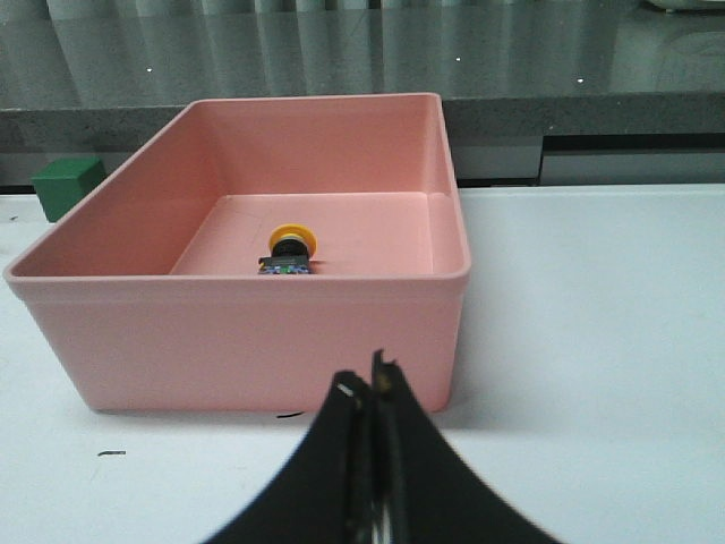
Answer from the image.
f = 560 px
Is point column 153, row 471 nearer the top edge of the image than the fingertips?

no

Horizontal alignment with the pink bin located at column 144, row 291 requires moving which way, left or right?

left

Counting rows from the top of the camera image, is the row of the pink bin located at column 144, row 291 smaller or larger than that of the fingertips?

smaller

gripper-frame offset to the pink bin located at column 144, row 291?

left by 112 mm / down by 43 mm / forward by 159 mm

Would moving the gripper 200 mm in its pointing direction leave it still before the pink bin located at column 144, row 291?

no

